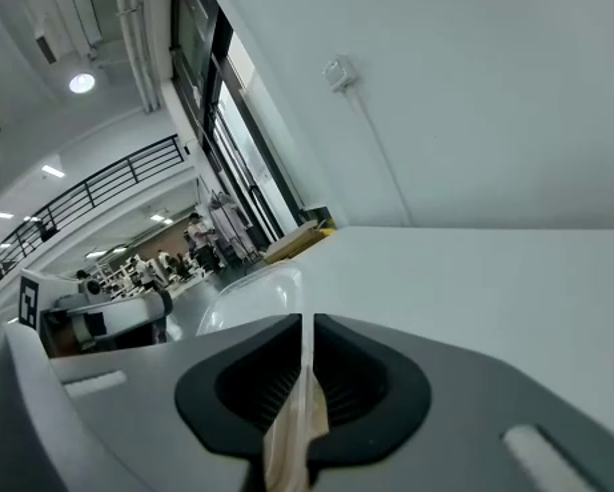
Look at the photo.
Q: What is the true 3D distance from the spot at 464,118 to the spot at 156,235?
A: 6.54m
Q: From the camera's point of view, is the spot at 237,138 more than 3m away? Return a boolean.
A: false
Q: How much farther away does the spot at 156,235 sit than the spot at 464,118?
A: 4.60m
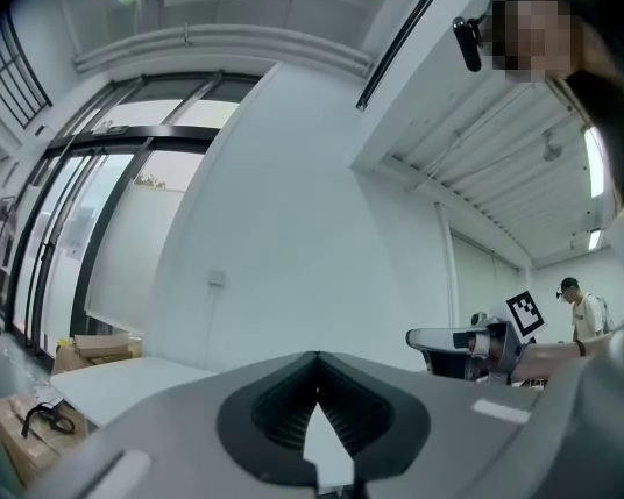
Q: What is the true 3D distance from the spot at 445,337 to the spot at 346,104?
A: 2.91m
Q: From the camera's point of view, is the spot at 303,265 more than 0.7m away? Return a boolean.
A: true
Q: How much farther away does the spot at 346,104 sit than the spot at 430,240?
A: 0.54m
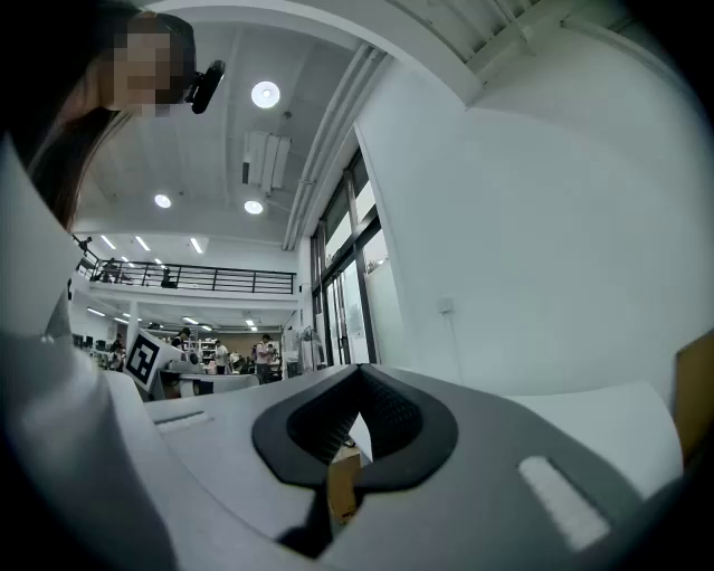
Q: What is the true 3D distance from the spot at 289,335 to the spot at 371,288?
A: 3.25m
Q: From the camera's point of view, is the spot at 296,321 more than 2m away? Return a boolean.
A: true
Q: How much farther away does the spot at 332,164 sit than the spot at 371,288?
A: 0.96m
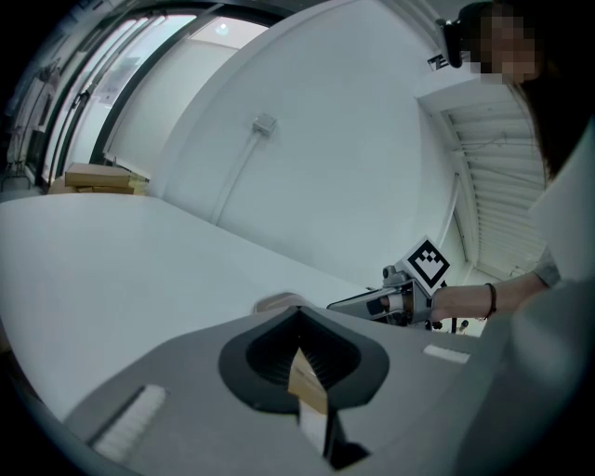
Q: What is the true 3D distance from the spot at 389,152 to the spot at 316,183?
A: 0.59m
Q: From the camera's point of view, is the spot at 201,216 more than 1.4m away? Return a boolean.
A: false
